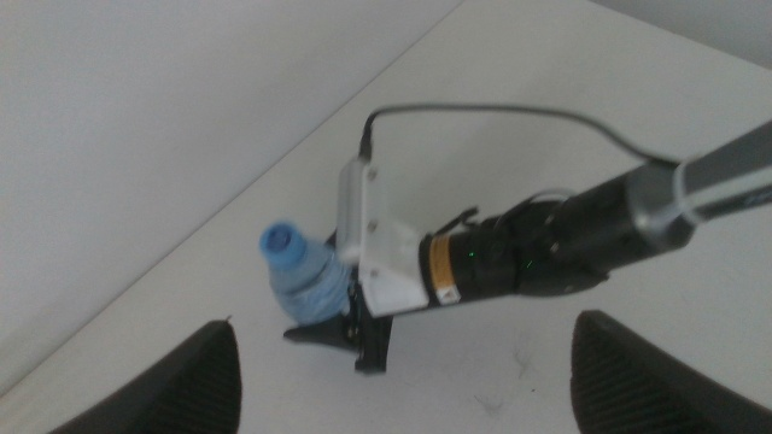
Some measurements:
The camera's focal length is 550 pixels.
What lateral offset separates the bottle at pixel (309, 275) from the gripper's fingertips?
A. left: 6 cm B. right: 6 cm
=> A. left: 6 cm
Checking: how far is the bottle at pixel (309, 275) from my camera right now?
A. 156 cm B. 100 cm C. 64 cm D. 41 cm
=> D. 41 cm
